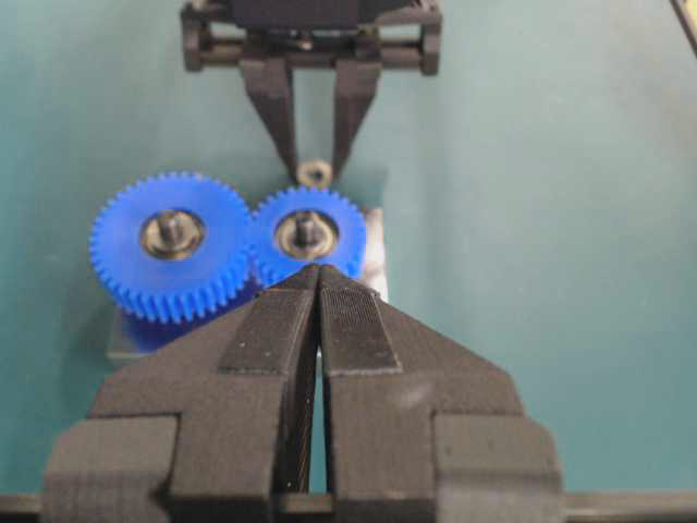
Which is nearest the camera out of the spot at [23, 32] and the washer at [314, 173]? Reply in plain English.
The washer at [314, 173] is closer to the camera.
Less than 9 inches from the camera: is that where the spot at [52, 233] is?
no
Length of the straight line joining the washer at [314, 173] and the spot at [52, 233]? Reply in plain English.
Roughly 6.1 inches.
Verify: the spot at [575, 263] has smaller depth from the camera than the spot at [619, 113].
yes
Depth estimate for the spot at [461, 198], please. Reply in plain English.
I'd estimate 16.3 inches.
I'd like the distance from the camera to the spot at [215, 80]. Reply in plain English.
18.7 inches, roughly.
